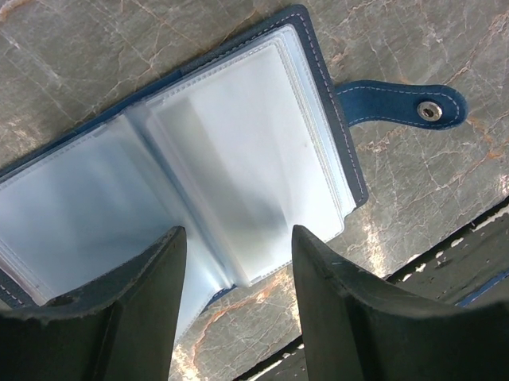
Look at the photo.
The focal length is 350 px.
<question>What distance along the pointing axis separates the jaws from the wallet at (218, 155)?</question>
<answer>0.016 metres</answer>
<question>Gripper aimed at the wallet at (218, 155), within 0.02 metres? Yes or no?</question>
<answer>no</answer>
<question>how far from the blue strap at (373, 99) are the gripper tips right now</question>
<answer>0.088 metres</answer>
